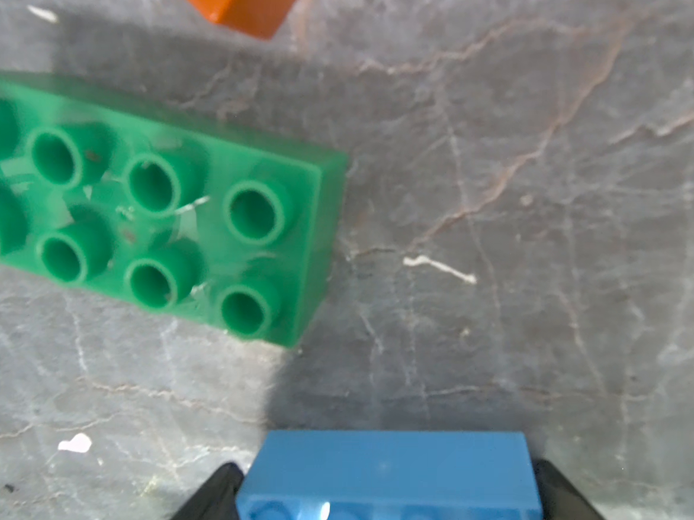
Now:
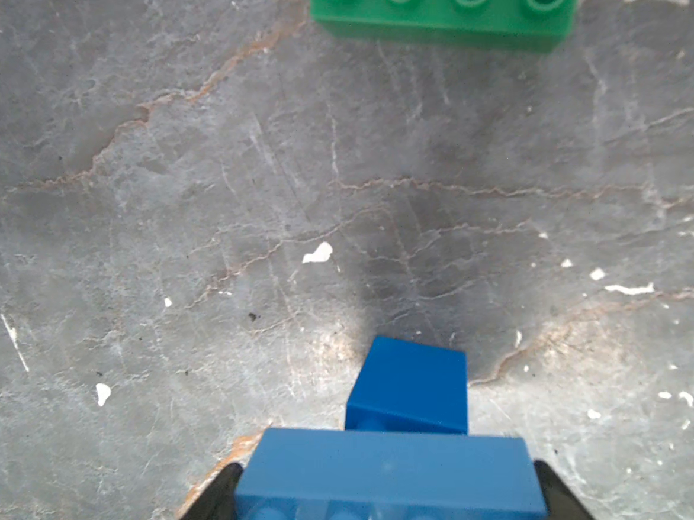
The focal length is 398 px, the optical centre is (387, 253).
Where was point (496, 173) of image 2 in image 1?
[265, 406]
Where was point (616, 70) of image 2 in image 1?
[394, 333]
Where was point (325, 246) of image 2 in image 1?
[82, 438]
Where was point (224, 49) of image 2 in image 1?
out of view
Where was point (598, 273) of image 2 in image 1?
hidden
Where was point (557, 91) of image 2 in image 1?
[329, 340]
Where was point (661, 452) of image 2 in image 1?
out of view
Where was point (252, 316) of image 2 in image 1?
[9, 487]
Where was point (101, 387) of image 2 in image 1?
out of view
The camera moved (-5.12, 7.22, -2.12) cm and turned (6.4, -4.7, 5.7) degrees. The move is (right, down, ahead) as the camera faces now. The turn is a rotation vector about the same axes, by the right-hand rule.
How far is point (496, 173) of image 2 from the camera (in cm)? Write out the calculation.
Same point in image 1: (265, 406)
Lens distortion: small, but non-square pixels can throw off triangulation
Depth by eye ≈ 11.9 cm
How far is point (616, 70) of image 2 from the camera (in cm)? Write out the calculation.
Same point in image 1: (394, 333)
Lens distortion: small, but non-square pixels can throw off triangulation
Depth by eye ≈ 10.8 cm
